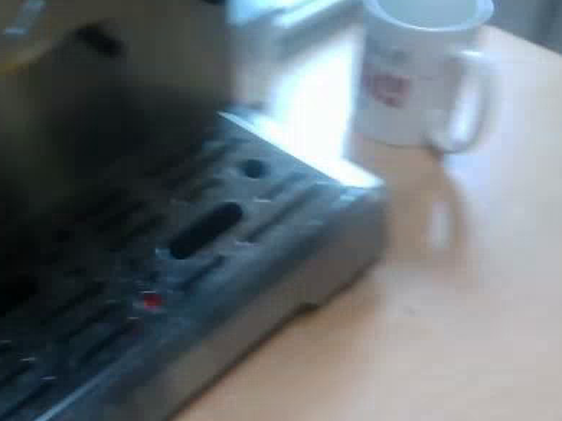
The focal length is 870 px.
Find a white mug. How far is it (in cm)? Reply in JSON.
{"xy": [398, 94], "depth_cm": 59.5}
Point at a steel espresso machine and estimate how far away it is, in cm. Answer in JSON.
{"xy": [36, 227], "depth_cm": 46.2}
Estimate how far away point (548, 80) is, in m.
0.696
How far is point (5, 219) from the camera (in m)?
0.459
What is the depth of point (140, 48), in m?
0.475
